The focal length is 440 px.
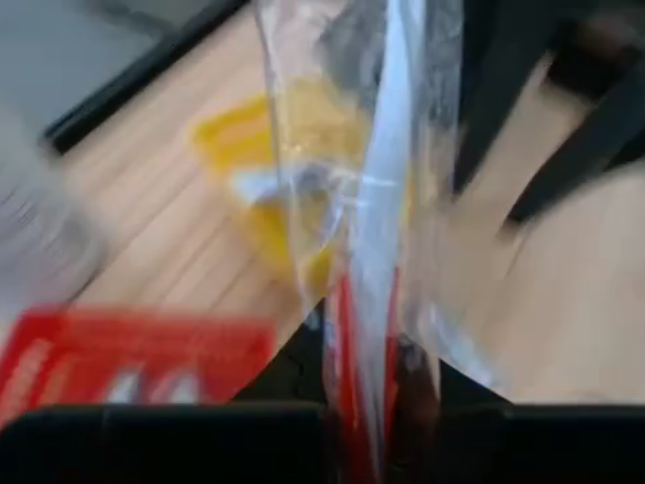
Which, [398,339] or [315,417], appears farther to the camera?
[398,339]

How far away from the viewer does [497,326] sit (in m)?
0.286

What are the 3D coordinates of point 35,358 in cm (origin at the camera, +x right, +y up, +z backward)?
(-16.9, -6.9, -24.6)

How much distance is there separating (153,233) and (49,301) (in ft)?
0.289

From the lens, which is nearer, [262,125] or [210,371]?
[210,371]

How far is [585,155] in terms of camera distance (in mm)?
111

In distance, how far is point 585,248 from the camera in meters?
0.316

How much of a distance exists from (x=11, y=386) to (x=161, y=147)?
0.235 m

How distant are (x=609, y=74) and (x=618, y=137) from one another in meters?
0.052

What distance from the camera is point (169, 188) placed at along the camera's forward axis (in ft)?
1.194

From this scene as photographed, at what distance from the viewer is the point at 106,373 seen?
26.8 cm

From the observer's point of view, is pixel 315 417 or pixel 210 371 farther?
pixel 210 371

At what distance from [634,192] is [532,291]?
127 mm

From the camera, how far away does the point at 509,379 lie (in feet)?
0.878

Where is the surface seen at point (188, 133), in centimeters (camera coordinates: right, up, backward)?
(-12.6, 10.1, -40.2)

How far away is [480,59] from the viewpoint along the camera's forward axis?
129 millimetres

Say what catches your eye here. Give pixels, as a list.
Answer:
- wrapped toothbrush [368,242]

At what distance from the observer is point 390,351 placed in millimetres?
76
